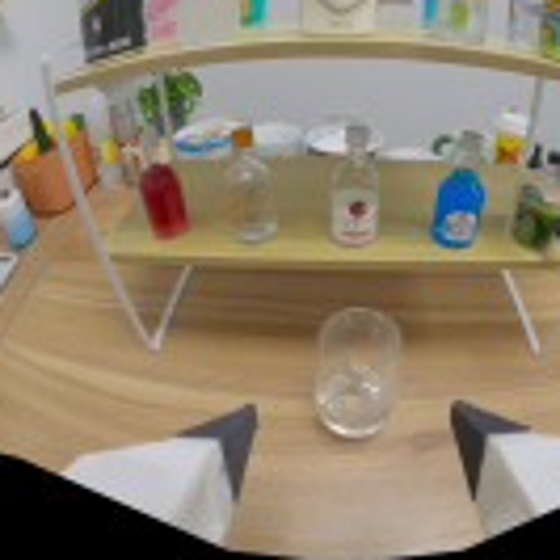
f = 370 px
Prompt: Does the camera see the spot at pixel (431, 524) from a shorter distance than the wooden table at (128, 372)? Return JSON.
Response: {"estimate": true}

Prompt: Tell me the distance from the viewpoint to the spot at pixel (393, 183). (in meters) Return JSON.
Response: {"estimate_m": 0.380}

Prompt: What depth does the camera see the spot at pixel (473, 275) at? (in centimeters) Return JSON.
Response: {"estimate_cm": 47.8}

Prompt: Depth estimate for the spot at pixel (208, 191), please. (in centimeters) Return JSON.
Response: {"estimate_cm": 40.1}

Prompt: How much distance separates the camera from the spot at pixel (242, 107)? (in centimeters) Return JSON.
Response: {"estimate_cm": 198.8}

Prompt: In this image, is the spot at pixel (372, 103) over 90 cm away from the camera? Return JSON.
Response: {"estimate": true}

